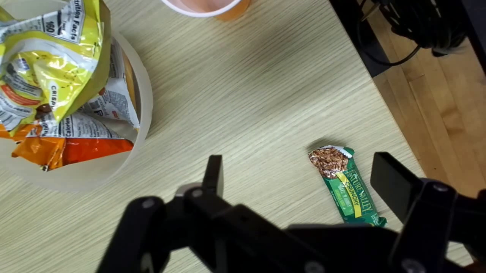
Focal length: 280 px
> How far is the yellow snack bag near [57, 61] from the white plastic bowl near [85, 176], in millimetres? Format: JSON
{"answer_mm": 150}
